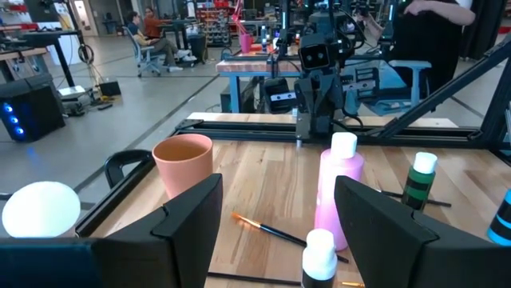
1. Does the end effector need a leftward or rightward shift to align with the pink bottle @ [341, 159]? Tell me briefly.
Right!
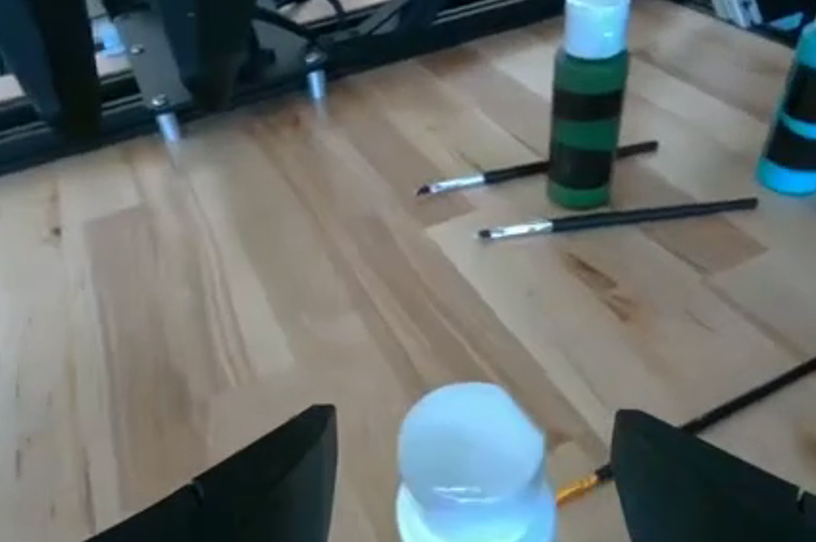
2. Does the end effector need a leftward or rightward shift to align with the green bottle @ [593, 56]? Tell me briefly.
Right!
